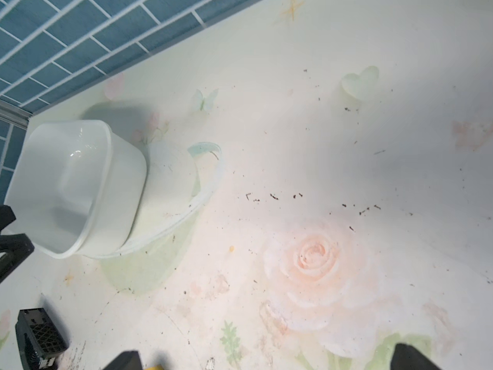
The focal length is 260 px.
Tell me the sideways distance I'd have to cover to line up with the white storage box at (125, 193). -> 17.6 cm to the left.
How far must the jaws travel forward to reach the level of the white storage box at (125, 193)? -> 24.7 cm along the approach axis.
